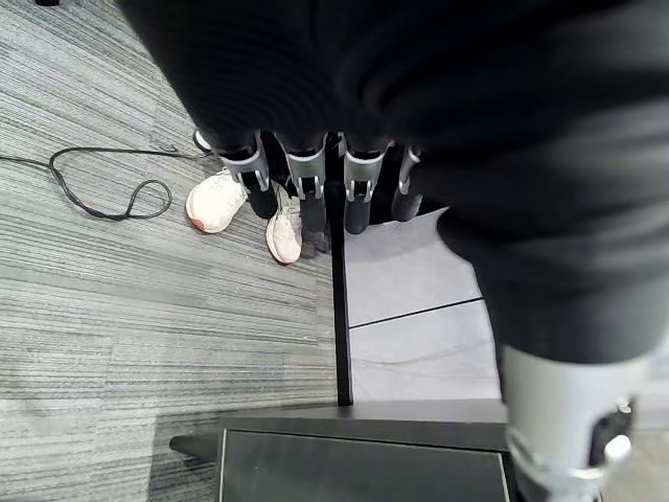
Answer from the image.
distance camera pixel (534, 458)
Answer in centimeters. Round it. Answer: 9 centimeters.
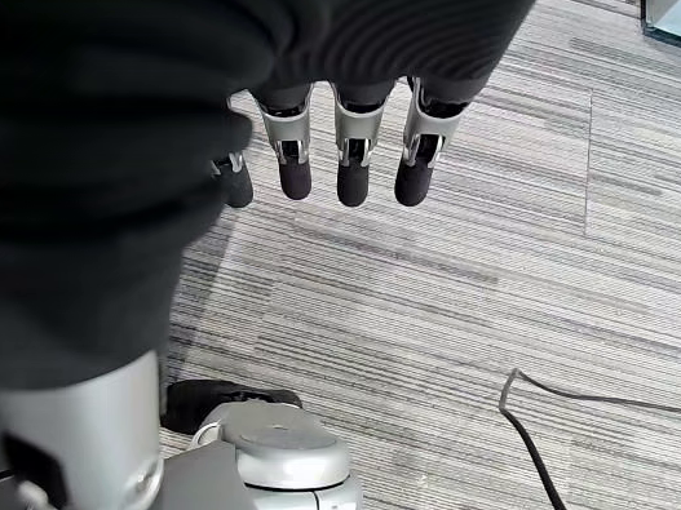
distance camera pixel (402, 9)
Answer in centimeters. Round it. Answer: 7 centimeters.
